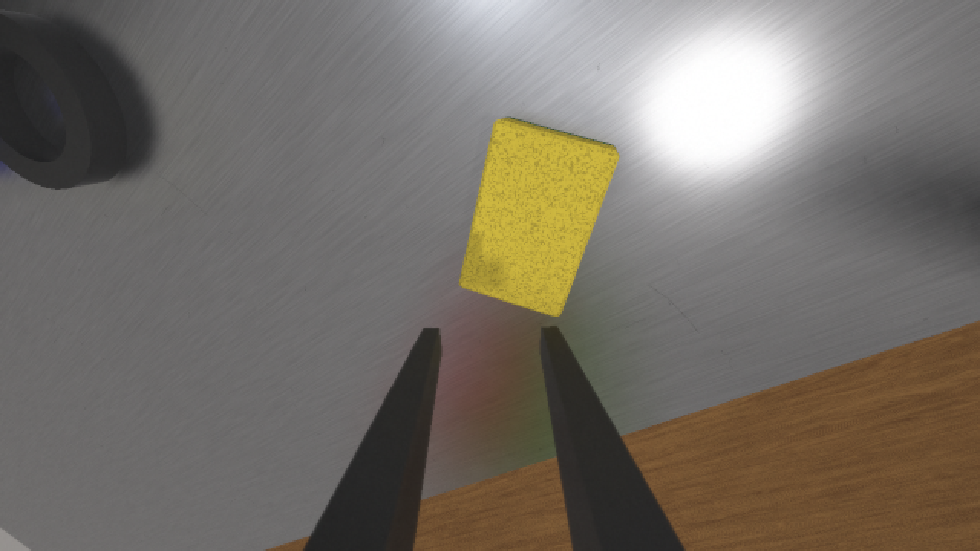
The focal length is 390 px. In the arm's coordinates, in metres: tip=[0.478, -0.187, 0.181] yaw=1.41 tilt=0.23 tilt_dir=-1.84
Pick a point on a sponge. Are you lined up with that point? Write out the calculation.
Sponge: pixel (535, 213)
Where the gripper would land: (532, 231)
Offset right in the image ~ 0.000 m
Offset up in the image ~ 0.011 m
Image right, in the arm's axes = (cos(yaw), sin(yaw)) = (cos(1.41), sin(1.41)) = (0.160, 0.987)
Image up, in the arm's axes = (-sin(yaw), cos(yaw)) = (-0.987, 0.160)
Move = offset right * image right + offset up * image up = 0.000 * (0.160, 0.987) + 0.011 * (-0.987, 0.160) = (-0.011, 0.002) m
Goal = tip + move = (0.478, -0.187) + (-0.011, 0.002) = (0.467, -0.185) m
Length of the move = sqrt((-0.011)**2 + 0.002**2) = 0.011 m
Lined up (within 0.02 m)? 0.011 < 0.02, so yes
